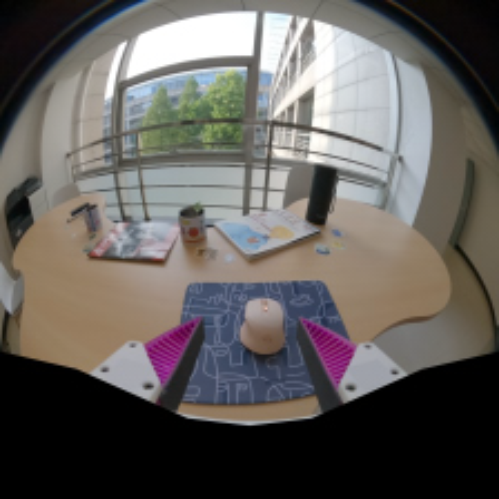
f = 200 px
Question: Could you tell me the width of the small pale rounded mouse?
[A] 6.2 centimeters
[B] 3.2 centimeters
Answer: A

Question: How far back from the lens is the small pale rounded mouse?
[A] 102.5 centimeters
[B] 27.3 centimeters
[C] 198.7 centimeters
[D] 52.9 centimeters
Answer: B

